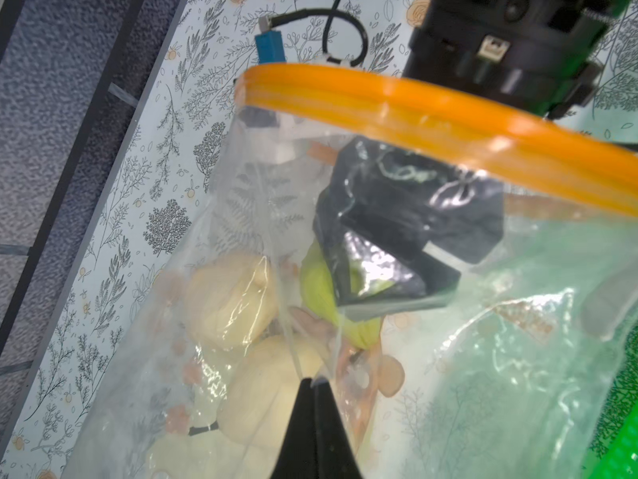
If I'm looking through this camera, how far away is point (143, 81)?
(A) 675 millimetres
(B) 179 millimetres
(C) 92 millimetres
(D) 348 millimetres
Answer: D
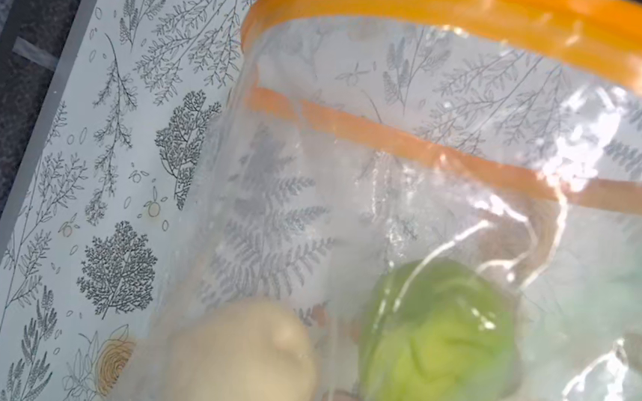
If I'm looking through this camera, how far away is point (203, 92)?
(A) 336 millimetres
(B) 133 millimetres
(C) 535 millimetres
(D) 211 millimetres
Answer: A
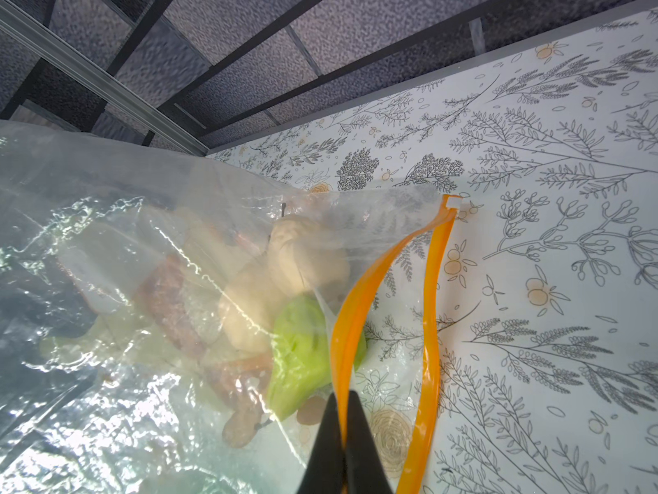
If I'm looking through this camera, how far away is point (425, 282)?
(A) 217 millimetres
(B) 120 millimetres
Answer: A
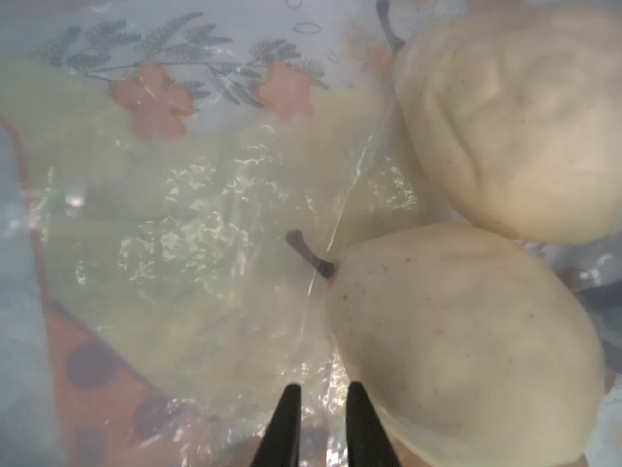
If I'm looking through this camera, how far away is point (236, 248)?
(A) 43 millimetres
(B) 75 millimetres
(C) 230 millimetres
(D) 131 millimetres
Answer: D
